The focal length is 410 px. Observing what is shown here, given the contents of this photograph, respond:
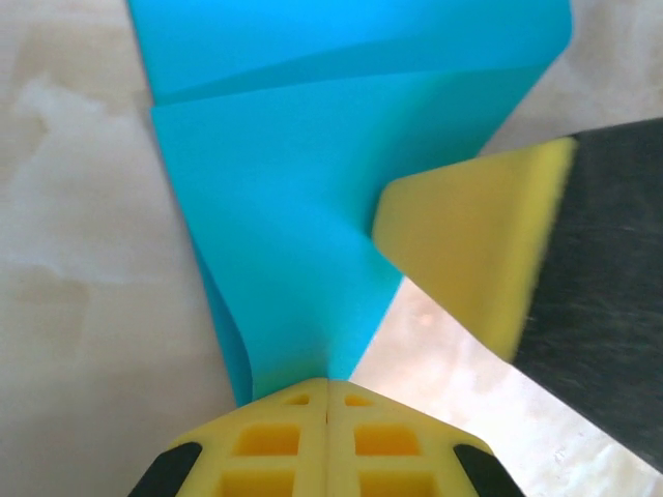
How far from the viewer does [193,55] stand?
0.227ft

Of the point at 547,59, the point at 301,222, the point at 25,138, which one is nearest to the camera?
the point at 25,138

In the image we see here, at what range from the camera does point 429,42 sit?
0.093m

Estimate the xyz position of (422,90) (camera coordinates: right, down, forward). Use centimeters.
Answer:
(2.2, -3.7, 9.3)

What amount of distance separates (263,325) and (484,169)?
0.168ft

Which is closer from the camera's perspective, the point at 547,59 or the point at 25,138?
the point at 25,138

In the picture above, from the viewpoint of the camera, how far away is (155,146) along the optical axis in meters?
0.070

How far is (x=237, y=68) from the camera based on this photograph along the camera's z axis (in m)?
0.073

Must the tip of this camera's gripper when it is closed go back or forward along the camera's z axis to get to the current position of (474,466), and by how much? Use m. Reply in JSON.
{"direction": "back", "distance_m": 0.036}

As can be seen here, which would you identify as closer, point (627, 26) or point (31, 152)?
point (31, 152)

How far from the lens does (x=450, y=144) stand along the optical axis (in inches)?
3.94

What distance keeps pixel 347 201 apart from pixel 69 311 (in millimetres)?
55

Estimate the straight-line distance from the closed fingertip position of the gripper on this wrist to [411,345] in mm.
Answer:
29

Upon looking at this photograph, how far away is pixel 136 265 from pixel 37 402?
2.8 centimetres

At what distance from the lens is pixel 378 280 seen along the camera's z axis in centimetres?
9.5

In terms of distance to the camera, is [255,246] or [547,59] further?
[547,59]

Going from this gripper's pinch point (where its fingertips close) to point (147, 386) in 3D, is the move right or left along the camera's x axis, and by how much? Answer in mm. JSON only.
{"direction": "left", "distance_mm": 35}

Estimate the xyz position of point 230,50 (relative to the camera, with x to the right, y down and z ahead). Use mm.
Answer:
(-17, -36, 72)

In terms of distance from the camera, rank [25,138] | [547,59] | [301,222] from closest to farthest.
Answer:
[25,138] < [301,222] < [547,59]

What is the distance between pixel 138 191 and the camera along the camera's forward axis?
0.229 ft

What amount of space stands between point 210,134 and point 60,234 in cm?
3.0

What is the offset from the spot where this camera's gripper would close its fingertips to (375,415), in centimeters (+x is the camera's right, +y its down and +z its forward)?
(0.8, -0.5, -2.1)

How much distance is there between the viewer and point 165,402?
80 mm

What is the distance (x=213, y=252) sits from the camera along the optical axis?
76 mm

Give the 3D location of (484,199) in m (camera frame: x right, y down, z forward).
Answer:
(0.024, -0.008, 0.060)

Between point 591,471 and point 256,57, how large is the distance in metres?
0.220
